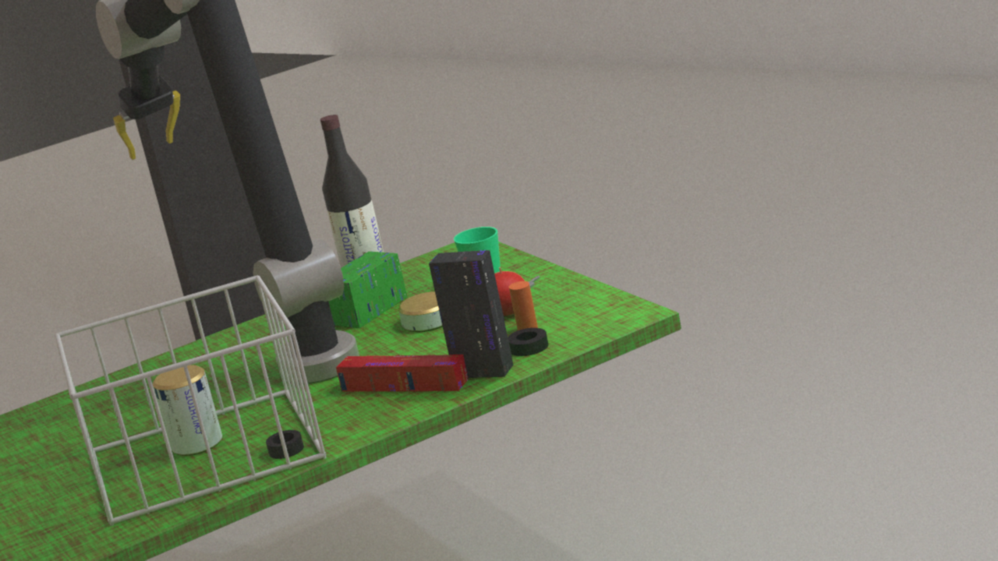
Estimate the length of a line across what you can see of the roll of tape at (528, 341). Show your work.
Actual size ~ 5.6 cm
Endpoints: (509, 345), (547, 338)
Size in the image = sqrt((547 - 509)**2 + (345 - 338)**2) = 39 px
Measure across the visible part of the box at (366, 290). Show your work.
Actual size ~ 9.5 cm
Endpoints: (349, 263), (381, 313)
Size in the image = sqrt((381 - 349)**2 + (313 - 263)**2) = 59 px
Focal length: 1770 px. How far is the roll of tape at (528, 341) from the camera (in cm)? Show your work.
Distance = focal length * actual size / size in the image = 1770 * 5.6 / 39 = 254.2 cm
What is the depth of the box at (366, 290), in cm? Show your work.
Distance = focal length * actual size / size in the image = 1770 * 9.5 / 59 = 285.0 cm
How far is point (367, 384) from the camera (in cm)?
257.4
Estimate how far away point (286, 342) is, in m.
2.439
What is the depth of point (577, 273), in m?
2.861
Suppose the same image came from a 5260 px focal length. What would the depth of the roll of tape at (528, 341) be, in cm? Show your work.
Distance = focal length * actual size / size in the image = 5260 * 5.6 / 39 = 755.3 cm
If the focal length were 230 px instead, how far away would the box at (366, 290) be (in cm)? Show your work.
Distance = focal length * actual size / size in the image = 230 * 9.5 / 59 = 37.0 cm
